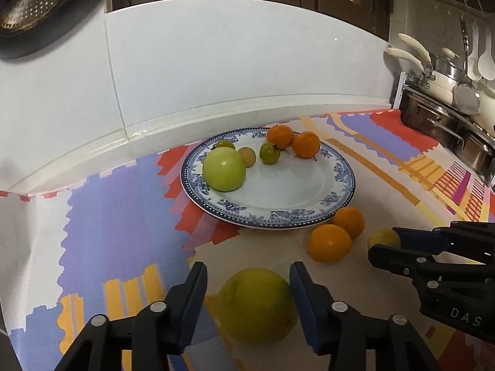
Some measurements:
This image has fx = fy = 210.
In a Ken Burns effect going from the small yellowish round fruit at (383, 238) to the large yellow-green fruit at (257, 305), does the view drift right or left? left
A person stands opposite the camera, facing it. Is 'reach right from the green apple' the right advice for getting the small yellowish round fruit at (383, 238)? no
